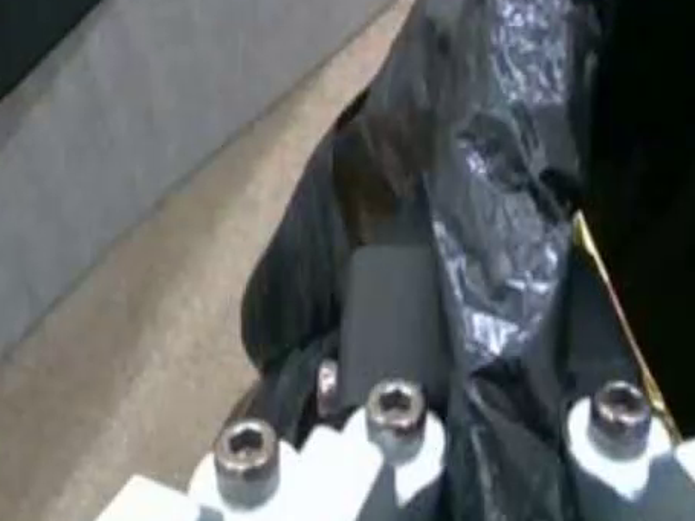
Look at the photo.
**Which is farther from the spot the photo was taken from, pixel column 468, row 138 or pixel column 251, row 208?
[1] pixel column 251, row 208 [2] pixel column 468, row 138**
[1] pixel column 251, row 208

**For this image, determine the depth of pixel column 57, row 136.
[1] 0.543 m [2] 0.918 m**
[1] 0.543 m

**What's the depth to pixel column 168, row 274?
[1] 0.303 m [2] 0.634 m**
[2] 0.634 m

**If I'm looking through this camera, how far away is pixel column 405, row 411?
[1] 0.059 m [2] 0.035 m [3] 0.099 m [4] 0.165 m**
[3] 0.099 m

**What's the camera's distance to pixel column 469, row 511?
[1] 0.020 m [2] 0.043 m [3] 0.206 m [4] 0.094 m**
[4] 0.094 m

**please estimate depth for pixel column 510, row 437
[1] 0.138 m [2] 0.097 m [3] 0.068 m [4] 0.196 m**
[2] 0.097 m

**How far would I have to move to get from pixel column 57, row 136 to pixel column 468, row 138 in a straight line?
[1] 0.970 m [2] 0.486 m**
[2] 0.486 m

**How much is the distance from pixel column 251, row 208 to pixel column 168, row 274?
[1] 0.153 m [2] 0.085 m**
[2] 0.085 m

